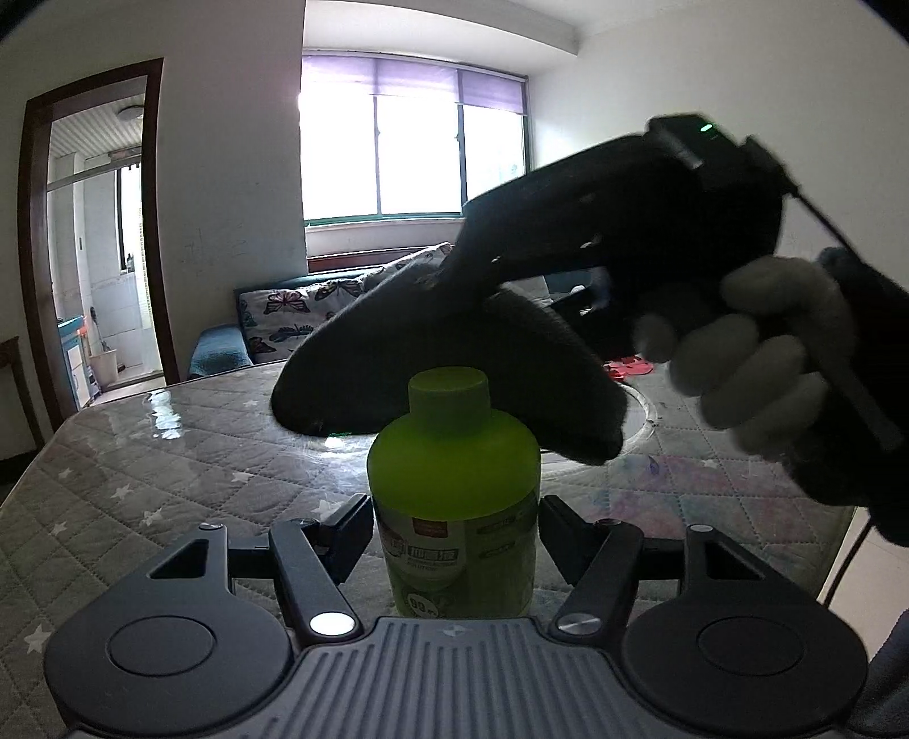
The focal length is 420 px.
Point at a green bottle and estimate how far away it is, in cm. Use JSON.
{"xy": [454, 489], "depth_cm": 11.3}
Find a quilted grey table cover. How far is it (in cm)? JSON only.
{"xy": [142, 472], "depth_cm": 31.3}
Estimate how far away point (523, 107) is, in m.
2.746
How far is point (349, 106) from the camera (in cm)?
221.8
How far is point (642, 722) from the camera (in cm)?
4.0
